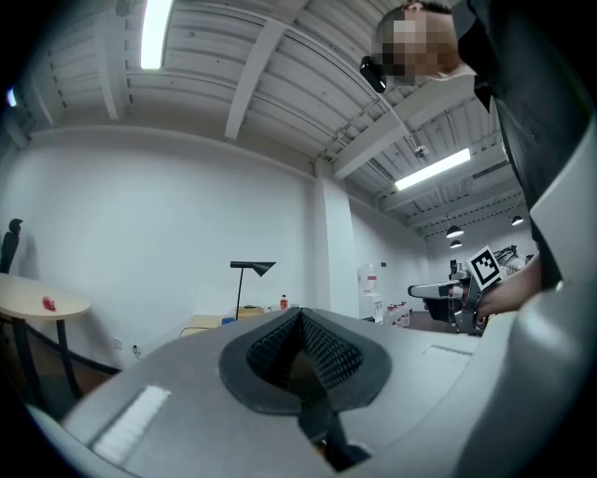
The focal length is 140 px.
deeper object, point <288, 278> vs point <428, 211> = point <428, 211>
depth reading for point <242, 298> = 1.27 m
depth of point <191, 196> = 1.19 m
point <303, 189> distance to camera = 2.01 m
point <170, 236> depth (from camera) = 1.03 m
point <229, 174> depth value = 1.46 m
